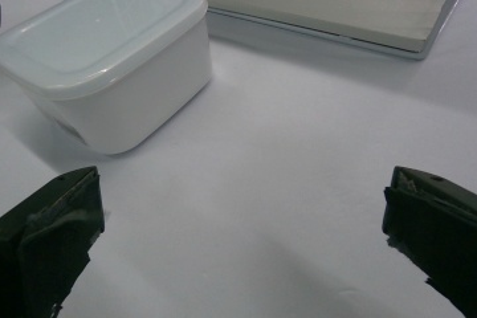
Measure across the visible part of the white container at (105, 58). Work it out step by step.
Real span ≈ 12.4 cm
Opposite edges: (11, 76), (208, 76)
Span in the image = 208 − 11 = 197 px
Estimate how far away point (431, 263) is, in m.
0.072
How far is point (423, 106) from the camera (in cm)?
18.4
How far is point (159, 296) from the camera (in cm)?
13.8
